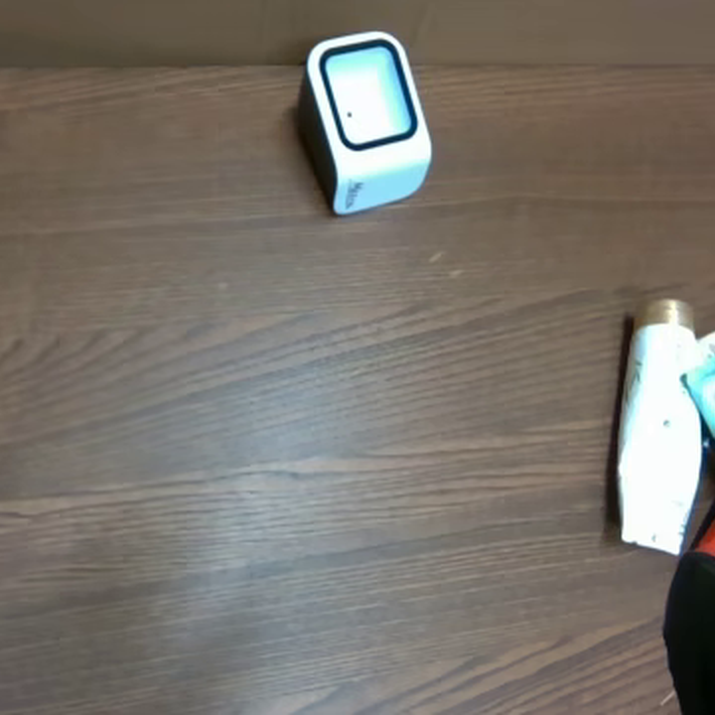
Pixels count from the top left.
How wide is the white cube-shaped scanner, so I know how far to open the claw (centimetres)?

10.2 centimeters

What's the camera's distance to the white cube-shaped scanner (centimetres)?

52.6 centimeters

